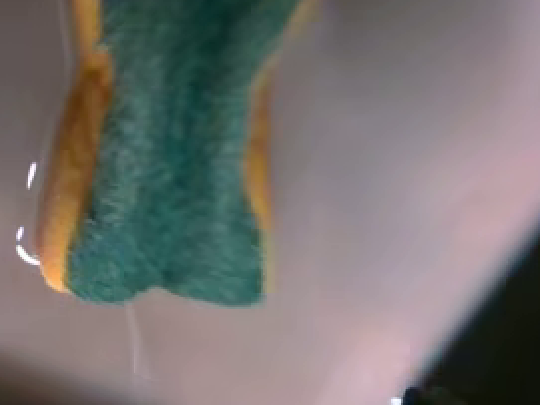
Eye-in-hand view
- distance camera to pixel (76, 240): 5 inches
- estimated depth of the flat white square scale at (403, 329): Flat white square scale not visible
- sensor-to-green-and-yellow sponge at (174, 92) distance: 5 inches
